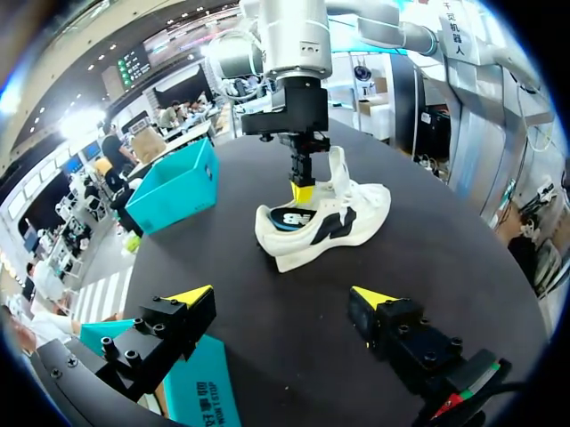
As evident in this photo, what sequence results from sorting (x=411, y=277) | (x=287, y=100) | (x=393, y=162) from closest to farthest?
(x=287, y=100) → (x=411, y=277) → (x=393, y=162)

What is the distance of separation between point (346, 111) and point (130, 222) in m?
4.141

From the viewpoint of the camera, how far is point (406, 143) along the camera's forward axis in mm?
1784

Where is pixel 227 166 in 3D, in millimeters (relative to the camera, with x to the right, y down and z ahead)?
(-236, -219, 759)

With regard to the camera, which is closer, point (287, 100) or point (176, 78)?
point (287, 100)

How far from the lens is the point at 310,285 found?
312 mm

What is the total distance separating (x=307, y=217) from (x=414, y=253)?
222 mm

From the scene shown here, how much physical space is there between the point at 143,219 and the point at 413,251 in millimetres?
751

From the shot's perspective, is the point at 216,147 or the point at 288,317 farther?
the point at 216,147

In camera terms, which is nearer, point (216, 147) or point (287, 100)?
point (287, 100)

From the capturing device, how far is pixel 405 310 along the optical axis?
62mm

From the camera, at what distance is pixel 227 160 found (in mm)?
813

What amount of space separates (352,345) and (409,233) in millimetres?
247

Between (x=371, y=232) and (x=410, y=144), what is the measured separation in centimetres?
220.5

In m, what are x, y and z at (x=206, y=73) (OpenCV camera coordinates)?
(-2.385, -4.498, 4.200)

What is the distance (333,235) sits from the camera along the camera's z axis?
32.4 centimetres

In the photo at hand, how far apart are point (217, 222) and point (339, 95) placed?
457.9cm

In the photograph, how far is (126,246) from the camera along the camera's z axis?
105.1 centimetres

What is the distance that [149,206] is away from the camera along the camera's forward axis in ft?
1.605

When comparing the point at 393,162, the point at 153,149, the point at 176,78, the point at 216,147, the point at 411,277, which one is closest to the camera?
the point at 411,277

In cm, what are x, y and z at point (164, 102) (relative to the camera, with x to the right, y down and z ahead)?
(-376.8, -366.7, 426.0)

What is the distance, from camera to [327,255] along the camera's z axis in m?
0.346

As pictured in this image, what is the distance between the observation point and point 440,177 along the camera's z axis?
1.457 metres
